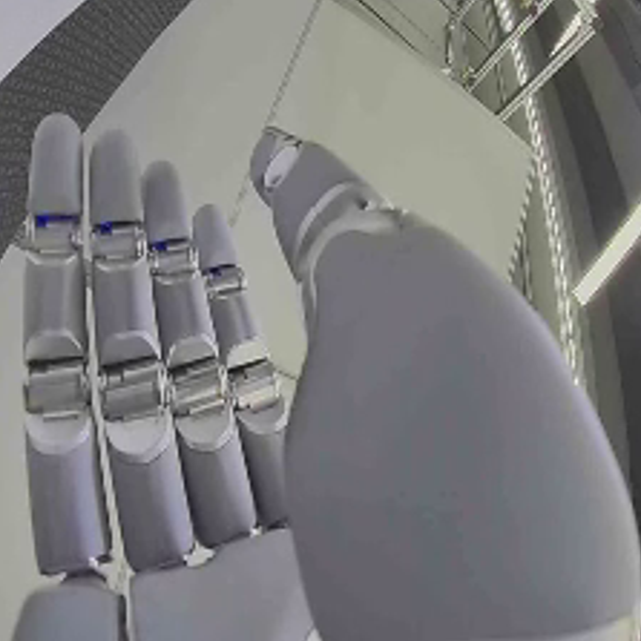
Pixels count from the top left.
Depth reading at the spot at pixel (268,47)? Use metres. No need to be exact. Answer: 1.2 m
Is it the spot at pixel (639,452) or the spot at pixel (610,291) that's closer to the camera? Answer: the spot at pixel (639,452)
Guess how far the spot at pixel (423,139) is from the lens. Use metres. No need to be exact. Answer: 1.2 m
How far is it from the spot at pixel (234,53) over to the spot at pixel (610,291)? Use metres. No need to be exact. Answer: 2.5 m
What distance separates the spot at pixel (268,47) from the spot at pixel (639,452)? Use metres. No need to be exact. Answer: 2.5 m
